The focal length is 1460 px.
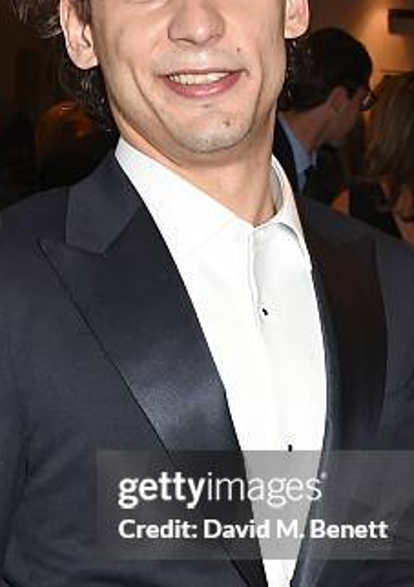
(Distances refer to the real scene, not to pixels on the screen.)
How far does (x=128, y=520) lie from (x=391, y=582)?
1.34 feet

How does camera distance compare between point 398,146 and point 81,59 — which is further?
point 398,146

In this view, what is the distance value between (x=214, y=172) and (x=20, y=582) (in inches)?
18.0

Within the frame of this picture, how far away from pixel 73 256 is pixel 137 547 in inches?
11.2

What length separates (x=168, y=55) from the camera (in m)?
1.43

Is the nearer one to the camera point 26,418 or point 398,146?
point 26,418

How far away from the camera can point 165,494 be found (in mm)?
1365

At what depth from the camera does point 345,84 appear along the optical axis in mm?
4018

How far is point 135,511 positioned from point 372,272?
0.43m

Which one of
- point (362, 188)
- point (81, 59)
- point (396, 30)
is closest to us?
point (81, 59)

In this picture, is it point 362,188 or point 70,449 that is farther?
point 362,188

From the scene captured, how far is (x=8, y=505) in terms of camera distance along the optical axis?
1.33 m

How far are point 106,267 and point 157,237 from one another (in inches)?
2.7

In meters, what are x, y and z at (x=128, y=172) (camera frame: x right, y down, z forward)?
(-0.08, -0.12, 1.49)

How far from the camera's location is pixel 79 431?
1.33 metres

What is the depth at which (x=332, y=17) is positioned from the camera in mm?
13456

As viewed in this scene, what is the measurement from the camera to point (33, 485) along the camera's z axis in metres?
1.35

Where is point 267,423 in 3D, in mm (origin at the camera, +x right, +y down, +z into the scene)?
(59, 129, 1439)

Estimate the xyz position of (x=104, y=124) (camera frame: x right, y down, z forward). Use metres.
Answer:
(-0.13, -0.21, 1.83)

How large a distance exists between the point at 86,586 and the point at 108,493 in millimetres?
90

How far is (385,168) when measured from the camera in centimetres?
434

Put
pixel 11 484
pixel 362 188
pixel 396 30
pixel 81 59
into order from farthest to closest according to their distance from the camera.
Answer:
pixel 396 30 > pixel 362 188 > pixel 81 59 > pixel 11 484

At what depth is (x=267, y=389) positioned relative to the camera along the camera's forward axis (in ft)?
4.75
